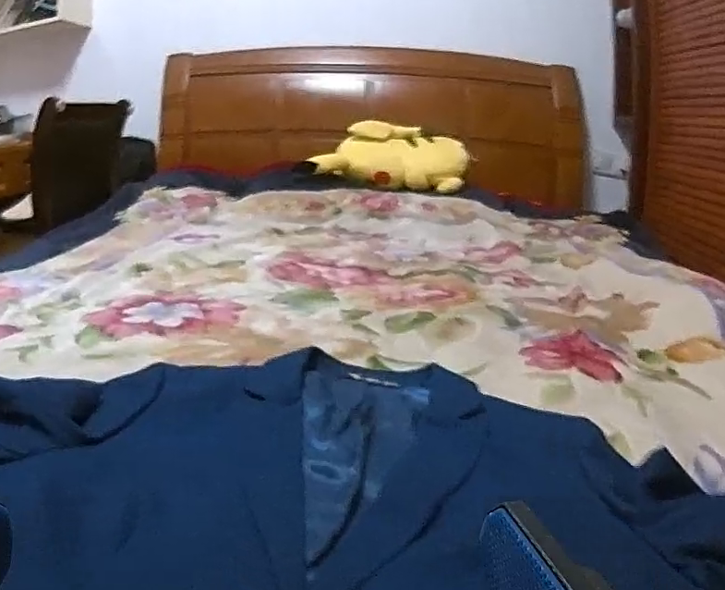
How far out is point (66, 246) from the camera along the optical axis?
1105mm

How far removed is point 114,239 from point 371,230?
62.7cm

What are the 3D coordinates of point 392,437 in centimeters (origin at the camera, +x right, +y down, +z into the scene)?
(2.7, 11.4, 45.1)

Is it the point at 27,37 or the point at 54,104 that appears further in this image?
the point at 27,37

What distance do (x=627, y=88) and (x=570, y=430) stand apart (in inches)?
71.47

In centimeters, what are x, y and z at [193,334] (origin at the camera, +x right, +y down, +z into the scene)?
(-20.2, 4.7, 66.0)

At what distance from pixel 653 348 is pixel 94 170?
4.742 feet

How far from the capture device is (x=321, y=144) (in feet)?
6.116

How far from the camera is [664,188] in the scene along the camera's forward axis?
1.429m

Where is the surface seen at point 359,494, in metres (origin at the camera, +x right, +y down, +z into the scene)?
(0.001, 0.137, 0.378)

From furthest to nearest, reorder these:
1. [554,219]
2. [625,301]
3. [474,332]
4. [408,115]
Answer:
[408,115] → [554,219] → [625,301] → [474,332]

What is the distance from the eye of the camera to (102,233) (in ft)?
4.057

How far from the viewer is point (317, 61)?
187.3 centimetres

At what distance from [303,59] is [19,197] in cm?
110.5

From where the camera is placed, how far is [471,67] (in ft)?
6.079

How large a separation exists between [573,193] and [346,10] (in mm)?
1011

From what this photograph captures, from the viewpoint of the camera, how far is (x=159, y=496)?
344 millimetres

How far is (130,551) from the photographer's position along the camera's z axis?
0.288 meters

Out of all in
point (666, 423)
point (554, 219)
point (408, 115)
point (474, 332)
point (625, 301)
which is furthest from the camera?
point (408, 115)

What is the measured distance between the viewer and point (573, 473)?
1.213 feet

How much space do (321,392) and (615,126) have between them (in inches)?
73.68

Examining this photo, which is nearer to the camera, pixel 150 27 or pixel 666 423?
pixel 666 423

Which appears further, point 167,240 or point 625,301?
point 167,240
